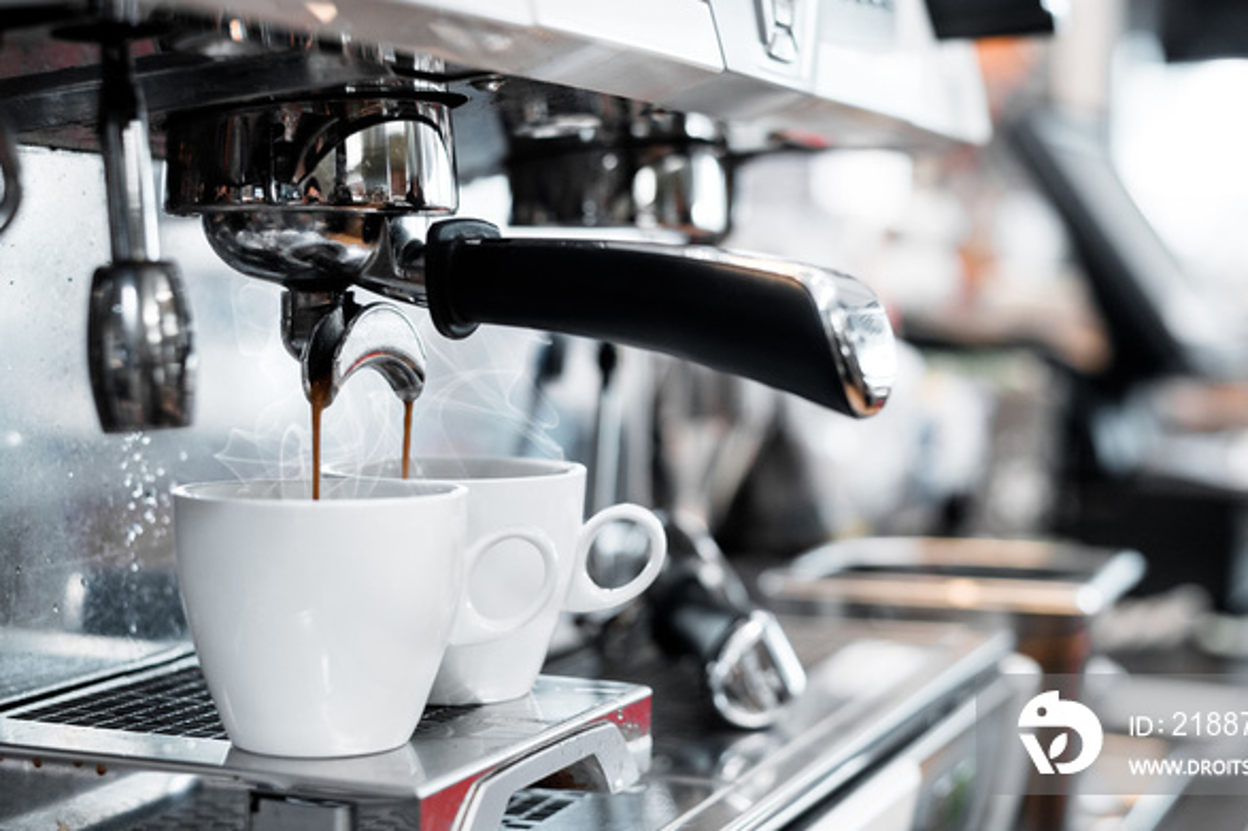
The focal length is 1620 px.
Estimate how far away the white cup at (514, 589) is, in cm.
56.5
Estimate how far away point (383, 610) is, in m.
0.466
